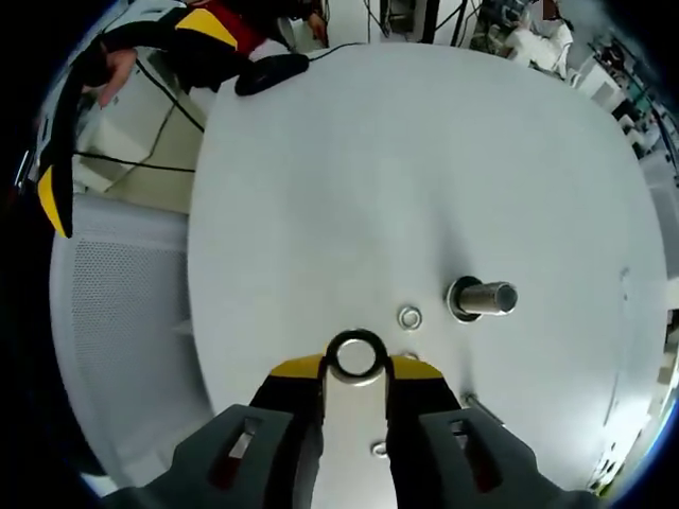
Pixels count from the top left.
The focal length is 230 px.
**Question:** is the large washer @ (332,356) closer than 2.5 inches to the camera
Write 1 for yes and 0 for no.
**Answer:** 0

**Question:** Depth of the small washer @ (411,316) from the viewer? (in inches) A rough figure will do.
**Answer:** 7 inches

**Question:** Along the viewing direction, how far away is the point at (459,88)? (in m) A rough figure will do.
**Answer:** 0.20 metres

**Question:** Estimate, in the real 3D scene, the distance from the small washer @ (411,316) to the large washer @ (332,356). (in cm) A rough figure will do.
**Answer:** 8 centimetres

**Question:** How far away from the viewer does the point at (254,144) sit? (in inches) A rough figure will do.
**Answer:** 8 inches

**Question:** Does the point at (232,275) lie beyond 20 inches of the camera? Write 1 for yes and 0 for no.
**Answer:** 0

